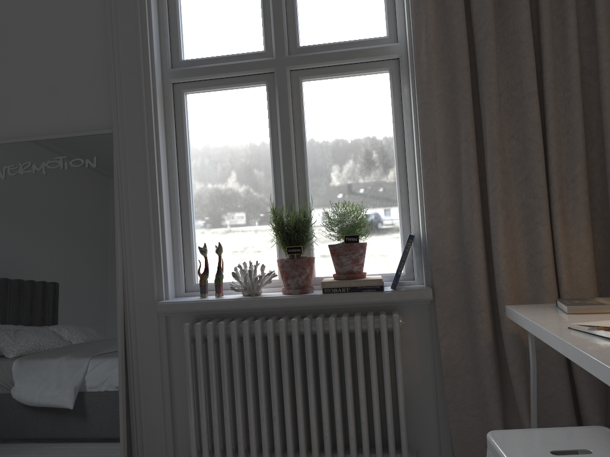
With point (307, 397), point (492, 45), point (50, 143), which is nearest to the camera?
point (492, 45)

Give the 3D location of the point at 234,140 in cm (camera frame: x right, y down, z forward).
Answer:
(-31, -37, 229)

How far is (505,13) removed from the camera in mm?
1921

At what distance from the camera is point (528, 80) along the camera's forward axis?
6.14ft

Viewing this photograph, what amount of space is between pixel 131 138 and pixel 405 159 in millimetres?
1137

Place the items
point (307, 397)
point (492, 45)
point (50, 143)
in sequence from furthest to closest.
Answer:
point (50, 143) > point (307, 397) > point (492, 45)

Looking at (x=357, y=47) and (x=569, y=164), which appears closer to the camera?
(x=569, y=164)

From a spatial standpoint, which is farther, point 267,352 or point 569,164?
point 267,352

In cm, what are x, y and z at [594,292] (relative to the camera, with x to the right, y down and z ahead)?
(100, 23, 183)

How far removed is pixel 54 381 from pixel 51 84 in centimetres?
126

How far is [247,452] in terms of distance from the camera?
2058 mm

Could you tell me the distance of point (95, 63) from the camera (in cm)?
225

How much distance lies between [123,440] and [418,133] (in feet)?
5.53

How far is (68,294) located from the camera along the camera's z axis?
86.1 inches

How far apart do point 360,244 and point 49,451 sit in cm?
152

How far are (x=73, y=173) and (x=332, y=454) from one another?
1.56 meters

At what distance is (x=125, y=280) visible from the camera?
86.5 inches

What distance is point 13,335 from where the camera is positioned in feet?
7.25

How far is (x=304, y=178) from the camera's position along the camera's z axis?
2.22 metres

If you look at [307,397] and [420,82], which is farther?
[307,397]

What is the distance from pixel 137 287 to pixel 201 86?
898 millimetres

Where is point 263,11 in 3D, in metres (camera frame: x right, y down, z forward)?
(-0.18, -0.92, 2.25)

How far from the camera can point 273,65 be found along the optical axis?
2215 millimetres
